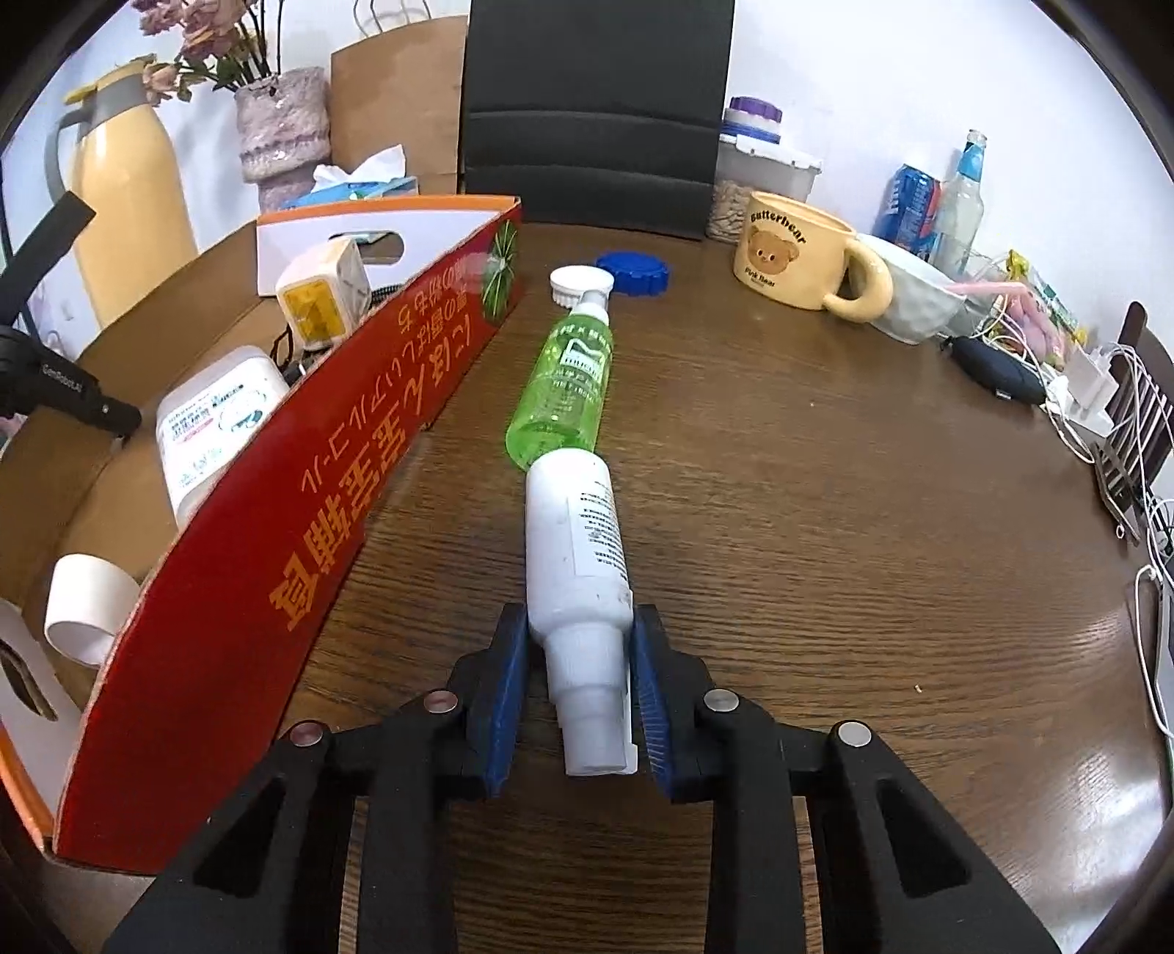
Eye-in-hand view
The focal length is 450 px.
Query: Compared to 2 inches, is the white tube at (x=577, y=574) wider? Write 1 for yes and 0 for no.
Result: 0
Query: Let me check the distance from the white cap at (x=572, y=279) to the green spray bottle at (x=560, y=409). (in inches)
Result: Somewhere around 5.8 inches.
Query: Estimate the distance between the camera and the yellow mug at (x=792, y=253). (in inches)
Result: It's about 10.9 inches away.
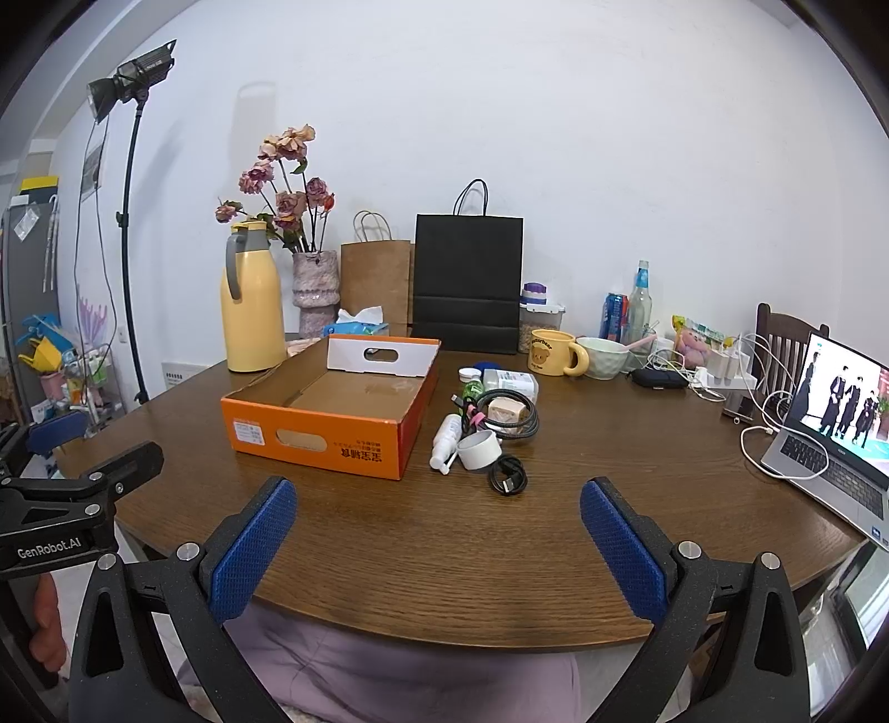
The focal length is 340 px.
Query: Compared to 1 inch, is the white tape roll at (x=479, y=450) wider? Write 1 for yes and 0 for no.
Result: 1
Query: Let me check the distance from the white tape roll at (x=479, y=450) to the bowl at (x=606, y=355). (in inches)
Result: Somewhere around 16.4 inches.
Query: Estimate the distance between the camera and the white tape roll at (x=479, y=450). (in inches)
Result: It's about 13.6 inches away.
